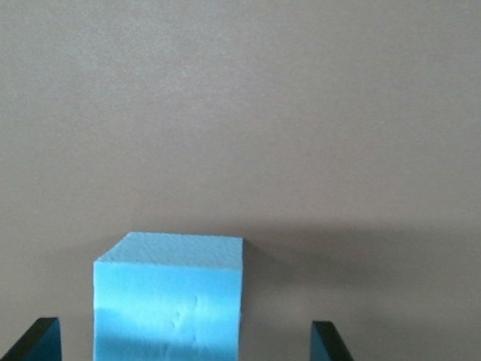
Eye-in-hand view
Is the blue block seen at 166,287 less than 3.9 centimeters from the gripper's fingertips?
yes

